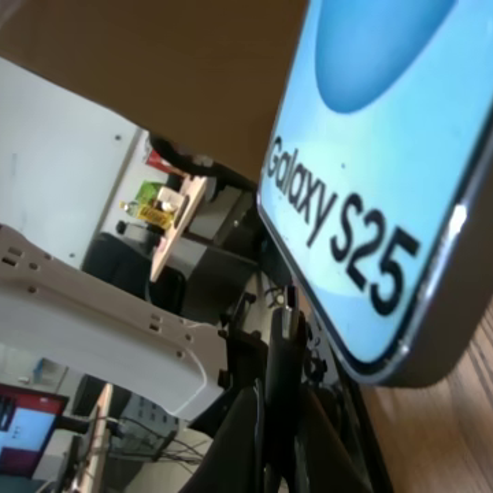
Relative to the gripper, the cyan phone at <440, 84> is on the right.
